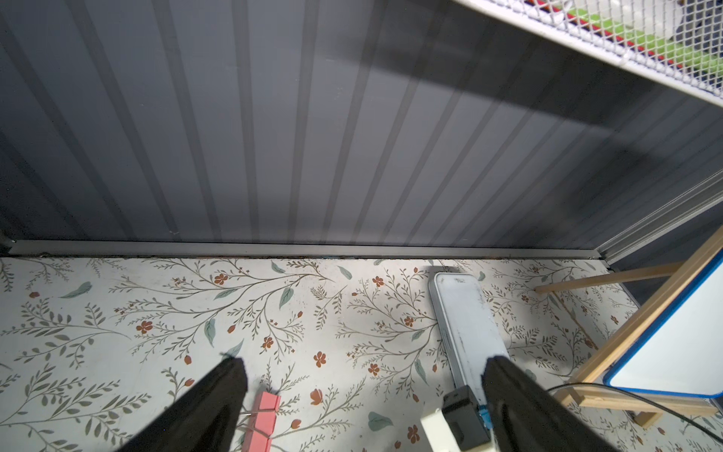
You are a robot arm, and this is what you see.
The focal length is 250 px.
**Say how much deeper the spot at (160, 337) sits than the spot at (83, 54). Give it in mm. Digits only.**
89

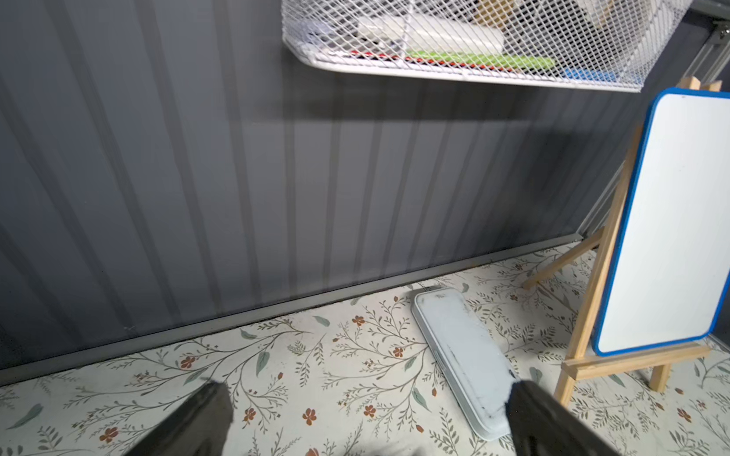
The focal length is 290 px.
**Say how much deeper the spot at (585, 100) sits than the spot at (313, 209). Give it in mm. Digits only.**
85

